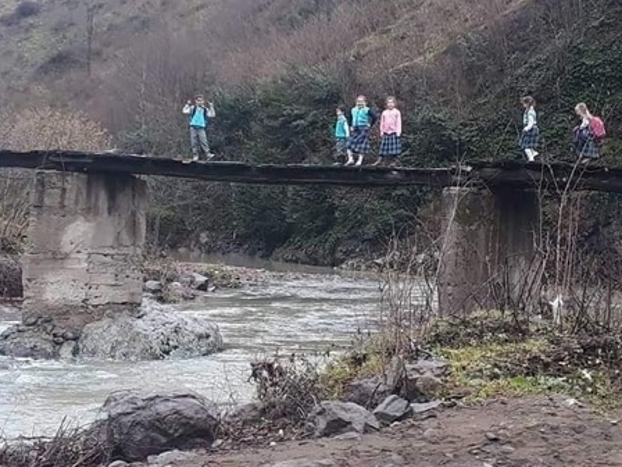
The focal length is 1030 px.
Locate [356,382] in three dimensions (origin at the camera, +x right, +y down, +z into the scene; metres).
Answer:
(0.38, 1.27, 8.78)

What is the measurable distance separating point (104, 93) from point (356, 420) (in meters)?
63.2

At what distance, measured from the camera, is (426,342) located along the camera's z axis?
10.1 m

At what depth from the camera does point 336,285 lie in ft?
99.5

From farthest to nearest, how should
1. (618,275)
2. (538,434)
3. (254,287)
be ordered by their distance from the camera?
(254,287) → (618,275) → (538,434)

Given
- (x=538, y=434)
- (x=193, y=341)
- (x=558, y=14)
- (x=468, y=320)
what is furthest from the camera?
(x=558, y=14)

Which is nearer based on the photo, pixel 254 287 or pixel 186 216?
pixel 254 287

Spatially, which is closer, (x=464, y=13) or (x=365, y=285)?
(x=365, y=285)

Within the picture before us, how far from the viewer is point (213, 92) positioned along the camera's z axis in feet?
164

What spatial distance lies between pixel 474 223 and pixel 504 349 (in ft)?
24.2

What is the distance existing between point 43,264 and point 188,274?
11997 millimetres

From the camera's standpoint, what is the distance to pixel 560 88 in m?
34.2

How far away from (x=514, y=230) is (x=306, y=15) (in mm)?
47485

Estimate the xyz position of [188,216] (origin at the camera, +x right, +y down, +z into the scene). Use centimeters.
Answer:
(-574, -81, 4826)

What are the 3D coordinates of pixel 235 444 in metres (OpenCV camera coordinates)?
(-0.58, 1.61, 7.89)

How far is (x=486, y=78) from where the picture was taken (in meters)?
38.3

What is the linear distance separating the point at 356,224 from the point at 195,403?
31.5m

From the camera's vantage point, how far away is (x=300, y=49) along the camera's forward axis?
176ft

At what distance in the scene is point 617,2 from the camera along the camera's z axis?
1354 inches

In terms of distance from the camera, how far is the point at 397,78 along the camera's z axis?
139 feet

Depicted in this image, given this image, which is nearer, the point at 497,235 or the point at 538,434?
the point at 538,434

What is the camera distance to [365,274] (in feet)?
116

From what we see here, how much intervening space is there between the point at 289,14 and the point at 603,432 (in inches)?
2352
